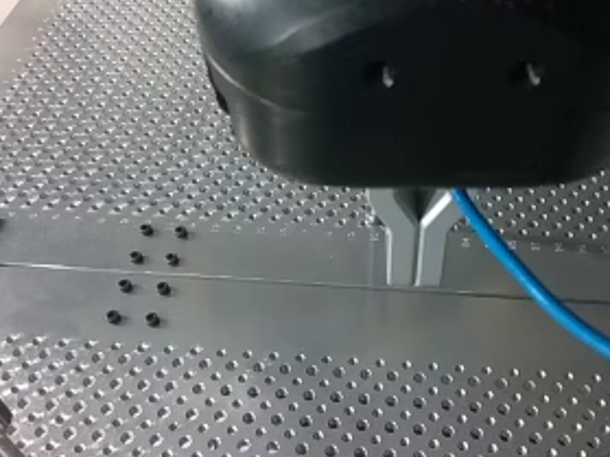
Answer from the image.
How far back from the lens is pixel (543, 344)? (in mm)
496 mm

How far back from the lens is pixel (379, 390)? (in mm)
479 mm

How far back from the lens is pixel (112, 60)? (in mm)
762 mm

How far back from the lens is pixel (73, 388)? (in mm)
496 mm

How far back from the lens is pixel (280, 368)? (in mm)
497 mm

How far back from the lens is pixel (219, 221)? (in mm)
596 mm

